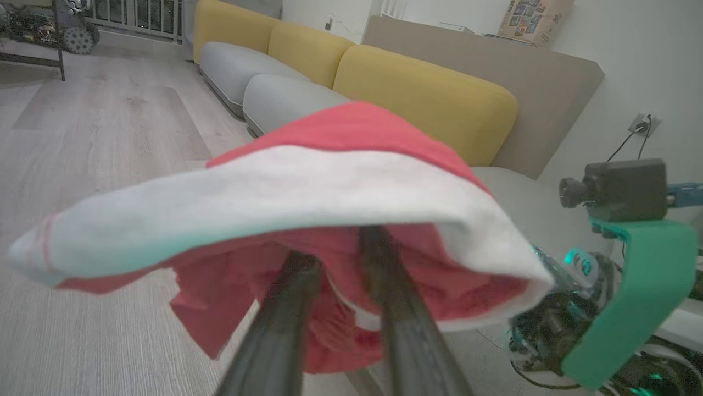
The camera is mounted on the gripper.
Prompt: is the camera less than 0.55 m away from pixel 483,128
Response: No

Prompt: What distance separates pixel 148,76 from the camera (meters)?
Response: 2.082

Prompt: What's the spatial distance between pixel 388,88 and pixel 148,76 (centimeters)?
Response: 192.1

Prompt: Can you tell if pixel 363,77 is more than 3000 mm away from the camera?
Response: No

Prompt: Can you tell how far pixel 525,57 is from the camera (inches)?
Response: 48.9

